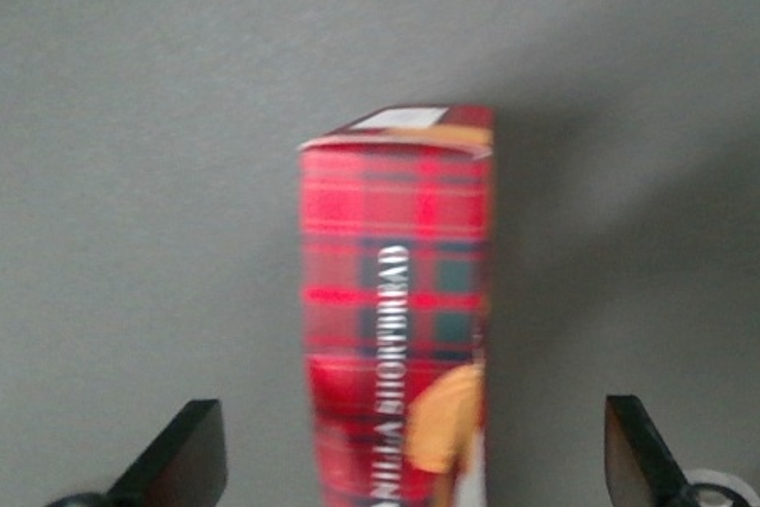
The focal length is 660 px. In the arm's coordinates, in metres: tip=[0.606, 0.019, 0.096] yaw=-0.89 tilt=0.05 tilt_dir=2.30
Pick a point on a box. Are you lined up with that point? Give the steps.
Box: at (395, 184)
Spot straight below the gripper: (409, 401)
Gap right in the image: about 0.001 m
Gap up in the image: about 0.058 m
Image right, in the arm's axes = (cos(yaw), sin(yaw)) = (cos(-0.89), sin(-0.89)) = (0.629, -0.777)
Image up, in the arm's axes = (-sin(yaw), cos(yaw)) = (0.777, 0.629)
Move = gap right * image right + gap up * image up = 0.001 * (0.629, -0.777) + 0.058 * (0.777, 0.629) = (0.046, 0.036) m
Goal = tip + move = (0.606, 0.019) + (0.046, 0.036) = (0.652, 0.055) m
Distance to move = sqrt(0.046^2 + 0.036^2) = 0.058 m
Lined up (within 0.02 m)? 0.058 >= 0.02, so no
